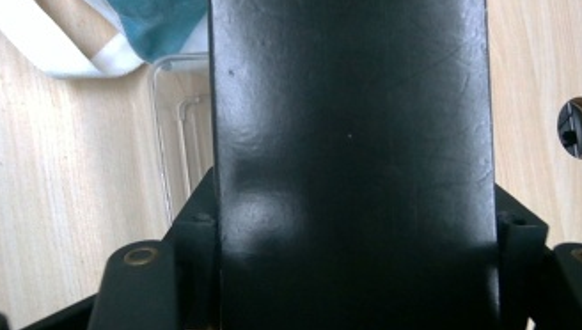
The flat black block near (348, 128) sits 7.1 centimetres from the camera.
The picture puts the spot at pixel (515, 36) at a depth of 28.6 centimetres.
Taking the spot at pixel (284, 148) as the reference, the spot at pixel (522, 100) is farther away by 21.2 centimetres.
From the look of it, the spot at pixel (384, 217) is 7.1 centimetres from the camera.
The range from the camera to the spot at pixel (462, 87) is 7.0 centimetres.
